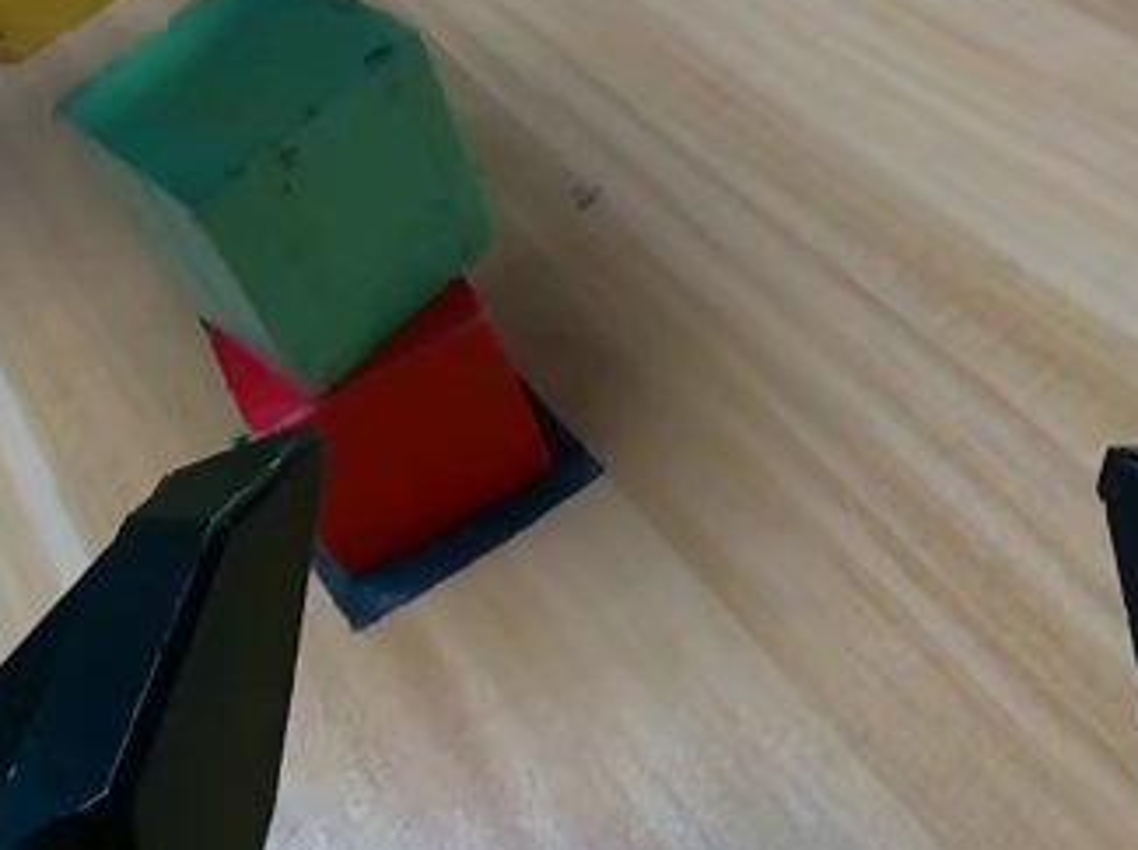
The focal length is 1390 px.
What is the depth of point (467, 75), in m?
0.312
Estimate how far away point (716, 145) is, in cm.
27.8
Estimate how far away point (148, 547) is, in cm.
10.1
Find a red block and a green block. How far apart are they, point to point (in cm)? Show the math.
Red block: at (425, 431), depth ≈ 21.5 cm
Green block: at (278, 127), depth ≈ 17.7 cm
Gap in the image plane ≈ 4.2 cm
Depth gap = 21.5 - 17.7 = 3.8 cm
Distance = √(gap in the image plane² + depth gap²) = √(4.2² + 3.8²) = 5.7 cm
